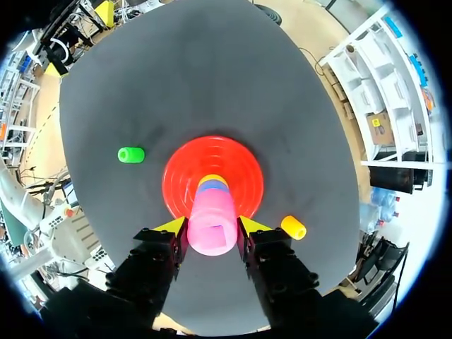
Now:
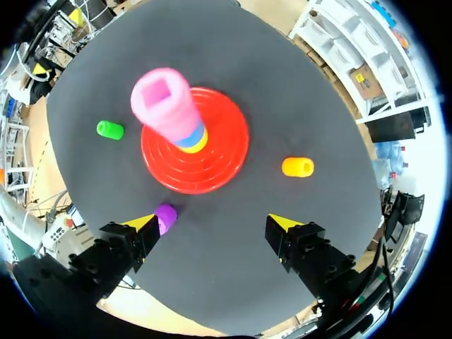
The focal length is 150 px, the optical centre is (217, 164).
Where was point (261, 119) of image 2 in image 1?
[277, 178]
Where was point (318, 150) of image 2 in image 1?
[317, 213]
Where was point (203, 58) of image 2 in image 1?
[240, 98]
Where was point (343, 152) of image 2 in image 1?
[337, 213]
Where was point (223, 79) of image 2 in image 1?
[254, 130]
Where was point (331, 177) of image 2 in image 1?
[319, 233]
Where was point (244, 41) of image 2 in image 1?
[284, 86]
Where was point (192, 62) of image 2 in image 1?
[227, 100]
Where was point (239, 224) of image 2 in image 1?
[234, 258]
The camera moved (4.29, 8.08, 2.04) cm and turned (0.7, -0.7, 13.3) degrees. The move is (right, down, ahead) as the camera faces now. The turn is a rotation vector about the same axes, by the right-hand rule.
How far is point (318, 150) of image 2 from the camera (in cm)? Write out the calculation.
Same point in image 1: (317, 213)
Lens distortion: too large to triangulate
Depth ≈ 24.2 cm
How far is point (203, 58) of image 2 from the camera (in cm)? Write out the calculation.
Same point in image 1: (240, 98)
Lens distortion: too large to triangulate
Depth ≈ 23.6 cm
